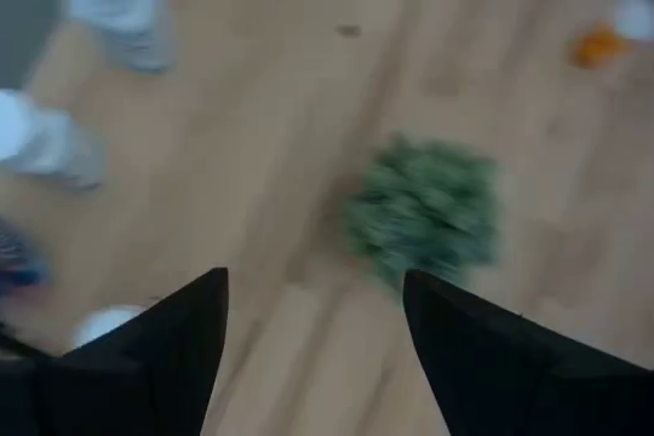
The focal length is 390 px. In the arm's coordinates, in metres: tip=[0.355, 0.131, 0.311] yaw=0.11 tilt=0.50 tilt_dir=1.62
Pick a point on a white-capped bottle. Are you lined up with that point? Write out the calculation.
White-capped bottle: pixel (11, 133)
Where the gripper would land: (289, 284)
Offset right in the picture ≈ -0.148 m
Offset up in the picture ≈ 0.077 m
Picture right, in the arm's axes = (cos(yaw), sin(yaw)) = (cos(0.11), sin(0.11)) = (0.994, 0.110)
Picture up, in the arm's axes = (-sin(yaw), cos(yaw)) = (-0.110, 0.994)
Move = offset right · picture right + offset up · picture up = -0.148 · (0.994, 0.110) + 0.077 · (-0.110, 0.994) = (-0.156, 0.060) m
Target = tip + move = (0.355, 0.131) + (-0.156, 0.060) = (0.199, 0.191) m
Distance to move = √((-0.156)² + 0.060²) = 0.167 m
Lined up (within 0.02 m)? 0.167 ≥ 0.02, so no
